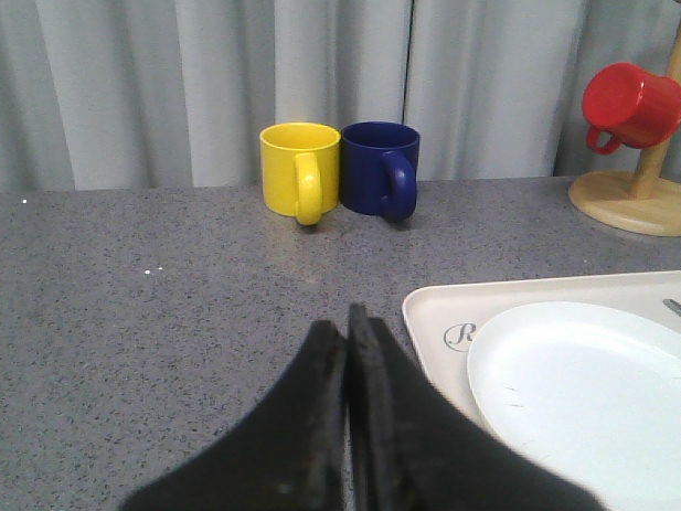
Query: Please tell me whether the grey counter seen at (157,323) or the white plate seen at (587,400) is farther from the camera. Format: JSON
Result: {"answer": "grey counter"}
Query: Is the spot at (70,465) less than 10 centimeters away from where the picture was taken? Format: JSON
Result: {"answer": false}
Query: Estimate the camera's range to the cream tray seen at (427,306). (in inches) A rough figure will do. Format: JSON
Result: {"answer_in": 18}
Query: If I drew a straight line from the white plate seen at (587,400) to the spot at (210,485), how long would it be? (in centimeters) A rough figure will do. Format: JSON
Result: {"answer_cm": 37}
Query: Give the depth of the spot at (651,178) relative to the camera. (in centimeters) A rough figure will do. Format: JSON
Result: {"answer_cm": 61}
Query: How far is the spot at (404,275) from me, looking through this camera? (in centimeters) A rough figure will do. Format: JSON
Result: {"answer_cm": 50}
